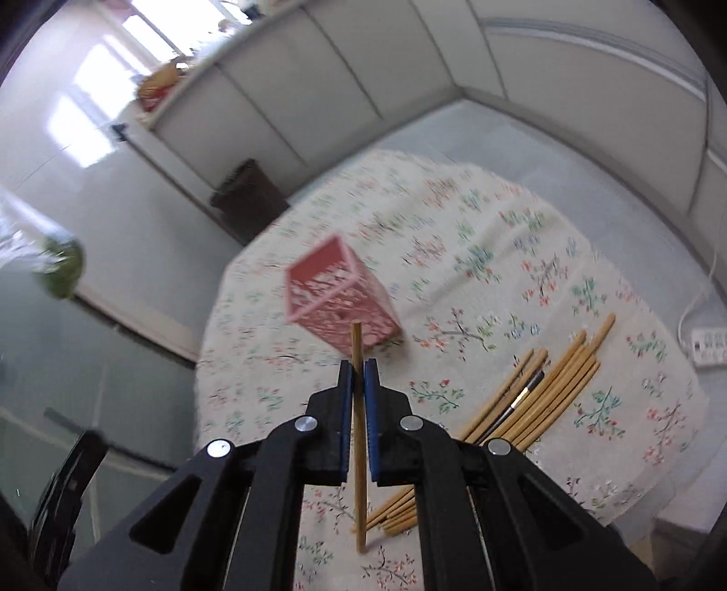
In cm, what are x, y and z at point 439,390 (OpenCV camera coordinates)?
(7.5, 8.4, 24.4)

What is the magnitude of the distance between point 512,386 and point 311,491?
0.755 ft

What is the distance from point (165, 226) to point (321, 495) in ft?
2.963

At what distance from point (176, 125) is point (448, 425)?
53.29 inches

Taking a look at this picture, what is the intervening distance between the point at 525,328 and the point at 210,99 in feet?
4.181

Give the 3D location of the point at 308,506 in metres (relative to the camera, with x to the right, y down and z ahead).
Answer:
(-0.054, 0.223, 0.240)

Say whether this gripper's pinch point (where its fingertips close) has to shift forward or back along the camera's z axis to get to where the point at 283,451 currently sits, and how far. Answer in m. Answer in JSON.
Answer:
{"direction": "back", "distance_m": 0.064}

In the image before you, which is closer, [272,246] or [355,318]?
[355,318]

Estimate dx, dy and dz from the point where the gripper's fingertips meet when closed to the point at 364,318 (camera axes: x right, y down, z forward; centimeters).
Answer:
(0.5, -1.9, 14.3)

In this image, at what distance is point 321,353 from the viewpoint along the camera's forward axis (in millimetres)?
340

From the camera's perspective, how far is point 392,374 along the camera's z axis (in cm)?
27.9

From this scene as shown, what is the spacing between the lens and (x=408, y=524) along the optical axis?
0.184m

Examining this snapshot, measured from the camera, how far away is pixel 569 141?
571mm

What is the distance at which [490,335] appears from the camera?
24.4 centimetres

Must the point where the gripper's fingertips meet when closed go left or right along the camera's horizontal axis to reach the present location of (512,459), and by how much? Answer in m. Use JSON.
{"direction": "right", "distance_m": 0.041}

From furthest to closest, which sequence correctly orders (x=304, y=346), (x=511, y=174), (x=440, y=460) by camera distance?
(x=511, y=174)
(x=304, y=346)
(x=440, y=460)

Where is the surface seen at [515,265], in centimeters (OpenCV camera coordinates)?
(16.7, -3.7, 26.2)

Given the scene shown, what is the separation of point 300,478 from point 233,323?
0.465 meters

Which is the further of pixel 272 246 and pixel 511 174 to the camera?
pixel 511 174

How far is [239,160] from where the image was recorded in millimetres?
1057

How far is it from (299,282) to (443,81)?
4.157 feet

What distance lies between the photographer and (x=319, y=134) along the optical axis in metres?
1.067

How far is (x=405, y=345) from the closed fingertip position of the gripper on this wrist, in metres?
0.165

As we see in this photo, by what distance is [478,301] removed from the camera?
10.60 inches

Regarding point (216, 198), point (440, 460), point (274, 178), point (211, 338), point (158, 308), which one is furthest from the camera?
point (274, 178)

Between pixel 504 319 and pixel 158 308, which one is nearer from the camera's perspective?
pixel 504 319

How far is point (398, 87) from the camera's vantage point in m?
0.956
